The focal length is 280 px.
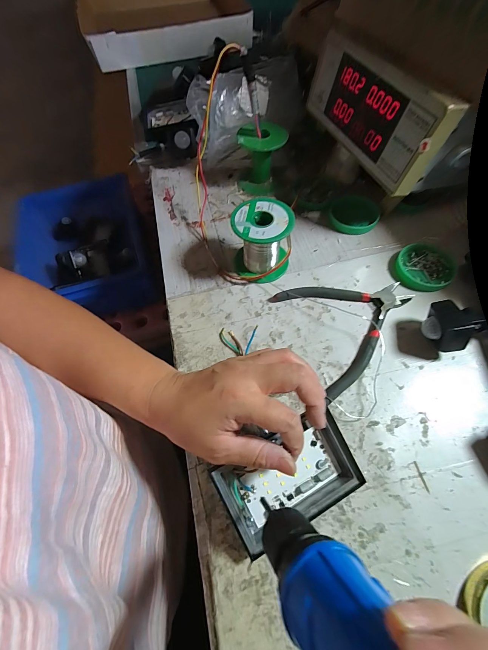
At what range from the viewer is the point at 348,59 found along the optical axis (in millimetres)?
326

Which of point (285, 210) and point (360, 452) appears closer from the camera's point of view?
point (360, 452)

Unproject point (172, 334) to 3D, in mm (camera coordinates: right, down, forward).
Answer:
(-82, 11, 318)

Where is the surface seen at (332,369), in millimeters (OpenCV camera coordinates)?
(93, 47, 292)

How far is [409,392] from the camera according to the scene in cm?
27.8

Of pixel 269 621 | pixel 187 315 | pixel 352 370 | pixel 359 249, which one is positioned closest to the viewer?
pixel 269 621

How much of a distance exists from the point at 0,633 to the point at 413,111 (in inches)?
18.03

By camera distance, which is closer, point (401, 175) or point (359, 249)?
point (401, 175)

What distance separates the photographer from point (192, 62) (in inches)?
24.65

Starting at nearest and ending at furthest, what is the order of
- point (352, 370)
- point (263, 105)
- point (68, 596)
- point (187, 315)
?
point (68, 596) < point (352, 370) < point (187, 315) < point (263, 105)

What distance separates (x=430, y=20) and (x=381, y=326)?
0.30 m

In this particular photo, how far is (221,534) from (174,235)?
0.35m

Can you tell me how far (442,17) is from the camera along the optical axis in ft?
0.86

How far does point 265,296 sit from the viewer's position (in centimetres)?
33.8

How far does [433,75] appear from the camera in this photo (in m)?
0.32

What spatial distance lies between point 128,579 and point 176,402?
15.1cm

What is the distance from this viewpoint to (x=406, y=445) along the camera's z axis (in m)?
0.26

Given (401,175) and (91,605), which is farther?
(401,175)

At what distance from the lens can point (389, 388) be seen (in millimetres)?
280

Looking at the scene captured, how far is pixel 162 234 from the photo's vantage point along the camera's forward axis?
0.40 metres

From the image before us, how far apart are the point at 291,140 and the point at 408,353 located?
0.39m

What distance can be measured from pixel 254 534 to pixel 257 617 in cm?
5.1

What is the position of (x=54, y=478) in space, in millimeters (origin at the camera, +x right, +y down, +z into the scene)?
(-111, 90, 163)
